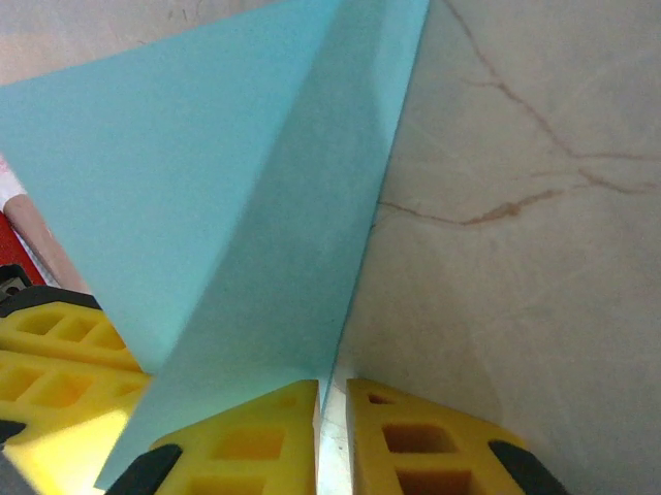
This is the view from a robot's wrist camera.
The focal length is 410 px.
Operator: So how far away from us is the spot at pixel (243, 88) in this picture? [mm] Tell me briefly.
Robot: Its depth is about 61mm.
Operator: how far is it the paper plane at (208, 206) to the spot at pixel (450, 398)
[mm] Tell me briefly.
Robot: Close to 55mm.
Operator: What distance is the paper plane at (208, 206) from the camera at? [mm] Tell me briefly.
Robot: 72mm, roughly.
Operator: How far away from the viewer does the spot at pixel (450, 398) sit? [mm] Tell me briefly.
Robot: The depth is 72mm.
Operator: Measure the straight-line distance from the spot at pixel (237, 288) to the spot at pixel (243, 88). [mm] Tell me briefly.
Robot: Around 37mm.
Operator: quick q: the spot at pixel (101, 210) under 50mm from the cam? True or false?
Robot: False.
